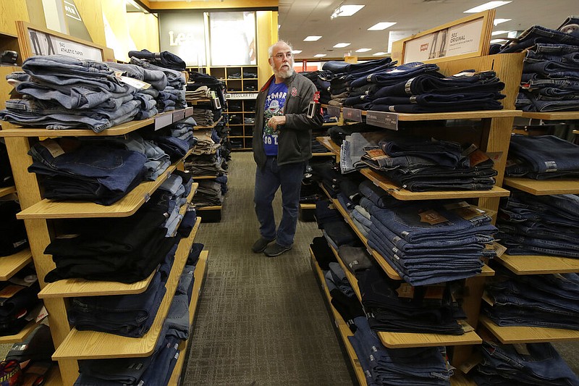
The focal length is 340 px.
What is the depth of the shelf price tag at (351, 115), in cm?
199.2
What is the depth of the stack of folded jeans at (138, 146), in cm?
172.5
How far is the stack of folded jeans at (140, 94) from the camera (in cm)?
171.7
